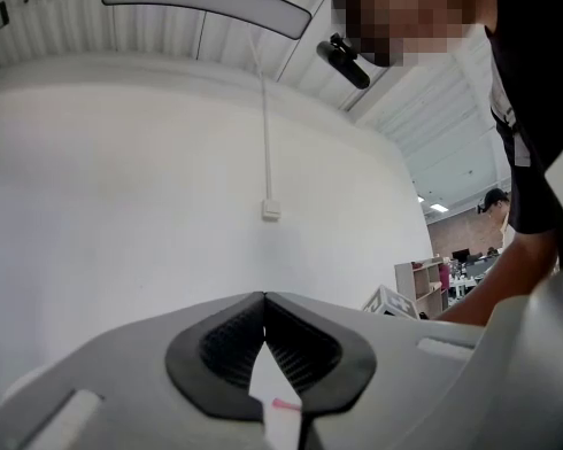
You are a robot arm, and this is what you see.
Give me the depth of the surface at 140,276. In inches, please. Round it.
Depth: 22 in.
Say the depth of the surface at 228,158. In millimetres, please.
The depth is 875 mm.
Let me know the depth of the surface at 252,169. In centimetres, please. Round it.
93 cm from the camera.
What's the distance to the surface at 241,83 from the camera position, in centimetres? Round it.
Somewhere near 113 cm.
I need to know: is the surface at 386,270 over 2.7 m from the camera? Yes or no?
no
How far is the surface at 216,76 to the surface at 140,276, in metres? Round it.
~1.49 m
